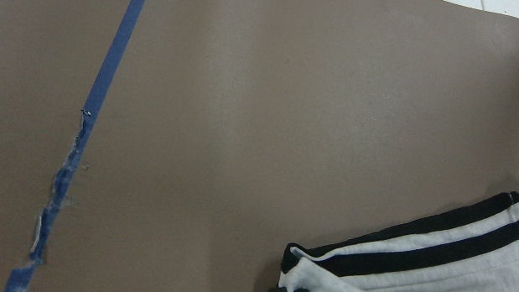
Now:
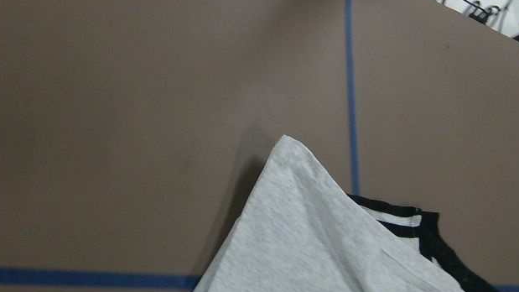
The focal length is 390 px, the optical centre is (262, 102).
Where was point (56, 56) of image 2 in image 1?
[248, 233]
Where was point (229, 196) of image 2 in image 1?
out of view
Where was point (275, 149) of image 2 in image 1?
out of view
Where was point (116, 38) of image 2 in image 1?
[313, 198]
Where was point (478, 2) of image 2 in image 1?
out of view
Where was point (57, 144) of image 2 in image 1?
out of view
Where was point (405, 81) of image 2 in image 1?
out of view
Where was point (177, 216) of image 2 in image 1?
out of view
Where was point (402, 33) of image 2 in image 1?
out of view
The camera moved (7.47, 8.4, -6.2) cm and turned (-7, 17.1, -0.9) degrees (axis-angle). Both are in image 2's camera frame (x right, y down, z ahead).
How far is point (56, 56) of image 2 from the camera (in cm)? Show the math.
Same point in image 1: (248, 233)
Lens distortion: small
Without the rotation = (248, 233) rotated by (7, -17.1, 0.9) degrees = (127, 186)
Shift in y = 186 − 56 = 130 px
Pixels from centre = 186 − 102 = 84 px
Depth = (focal length × move down − pixels from centre × move ahead) / shift = (390 × 8.4 − 84 × (-6.2)) / 130 = (3276 − (-520.8)) / 130 = 3796.8 / 130 = 29.2 cm
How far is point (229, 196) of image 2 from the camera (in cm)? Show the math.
Same point in image 1: out of view, so can't triangulate
Depth by eye ≈ 31.8 cm
